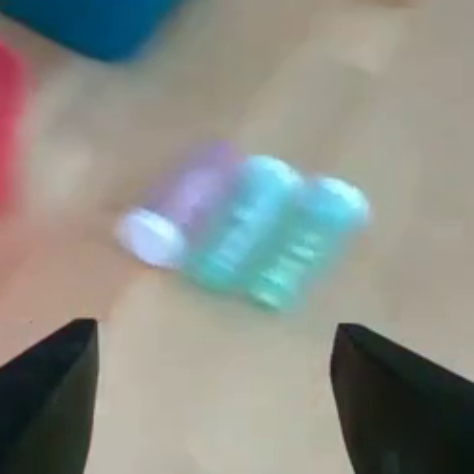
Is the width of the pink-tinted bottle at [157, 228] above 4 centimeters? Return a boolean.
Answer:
False
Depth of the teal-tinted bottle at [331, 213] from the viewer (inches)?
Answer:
11 inches
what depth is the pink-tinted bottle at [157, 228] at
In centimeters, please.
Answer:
25 centimeters
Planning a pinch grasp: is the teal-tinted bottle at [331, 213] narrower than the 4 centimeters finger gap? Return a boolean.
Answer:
True
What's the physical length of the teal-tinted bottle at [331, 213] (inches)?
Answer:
3 inches
